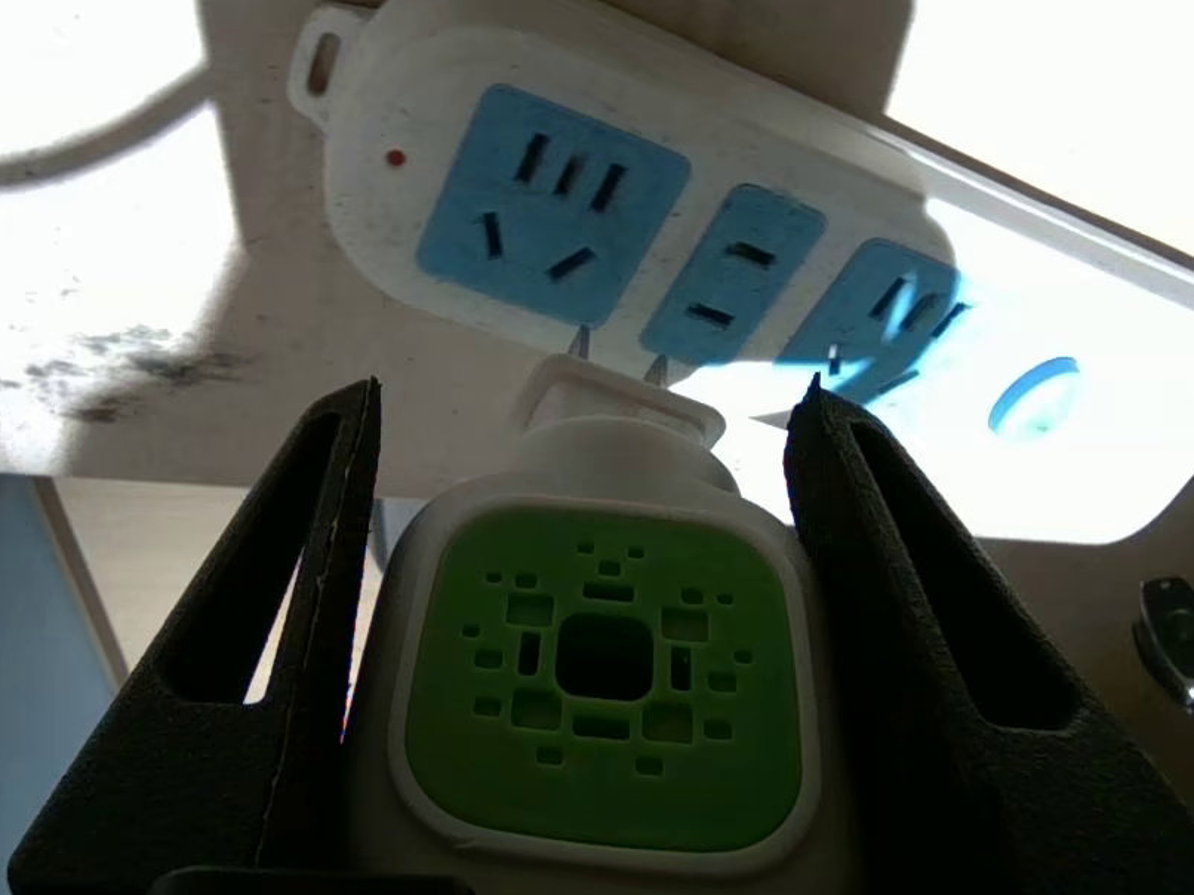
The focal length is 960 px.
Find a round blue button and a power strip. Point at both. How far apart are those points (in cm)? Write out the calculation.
Round blue button: pixel (1036, 403), depth ≈ 18.6 cm
Power strip: pixel (588, 181), depth ≈ 15.4 cm
Offset across the image ≈ 9.6 cm
Depth offset = 18.6 − 15.4 = 3.2 cm
Total distance = √(offset across the image² + depth offset²) = √(9.6² + 3.2²) = 10.1 cm
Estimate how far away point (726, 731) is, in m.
0.08
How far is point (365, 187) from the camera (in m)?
0.16
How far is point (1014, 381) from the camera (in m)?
0.18
